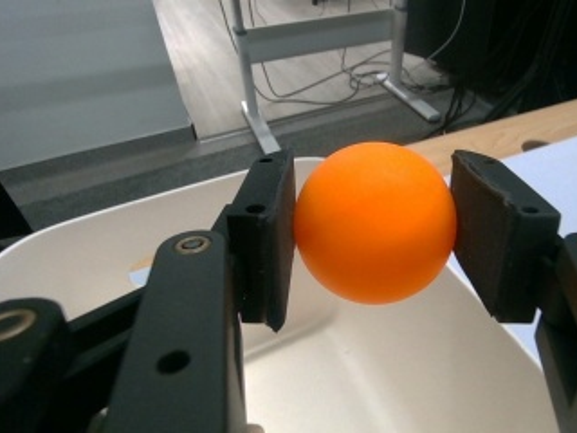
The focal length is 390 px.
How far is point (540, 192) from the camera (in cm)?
43.5
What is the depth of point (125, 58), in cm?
148.9
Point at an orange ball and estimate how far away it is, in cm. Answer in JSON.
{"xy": [375, 221], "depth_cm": 9.9}
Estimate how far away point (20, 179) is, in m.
1.53
